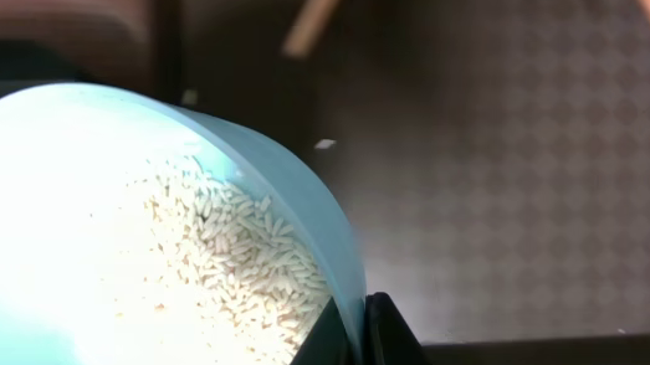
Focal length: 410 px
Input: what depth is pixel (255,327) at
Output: About 12 cm.
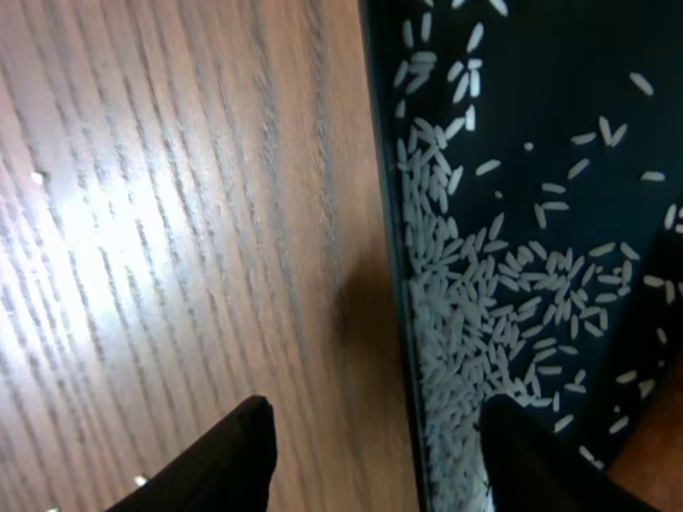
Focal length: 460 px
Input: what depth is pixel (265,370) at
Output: About 13 cm.
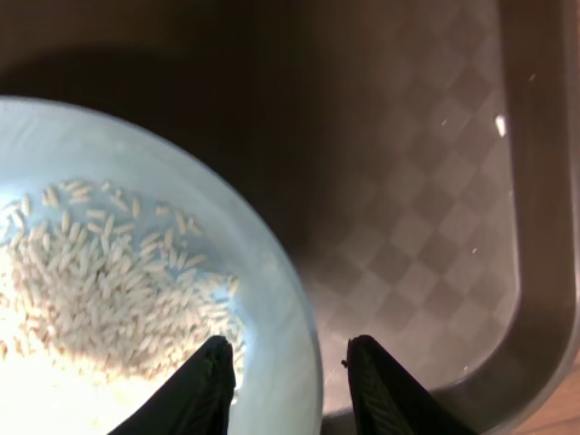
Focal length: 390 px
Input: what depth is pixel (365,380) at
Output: About 7 cm.
